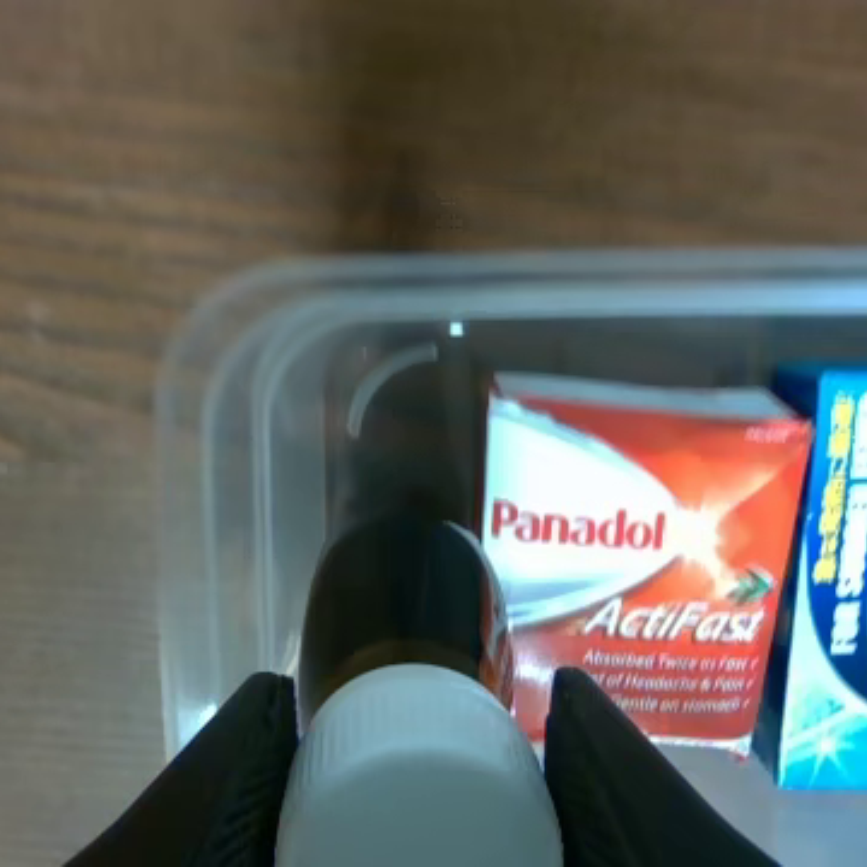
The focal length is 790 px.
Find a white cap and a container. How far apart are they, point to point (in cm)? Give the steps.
White cap: pixel (417, 791), depth ≈ 7.4 cm
Container: pixel (629, 316), depth ≈ 20.2 cm
Offset in the image plane ≈ 8.6 cm
Depth offset = 20.2 − 7.4 = 12.8 cm
Distance = √(offset in the image plane² + depth offset²) = √(8.6² + 12.8²) = 15.4 cm
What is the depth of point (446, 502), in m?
0.210
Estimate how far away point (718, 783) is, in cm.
22.3
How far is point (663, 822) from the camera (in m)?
0.060
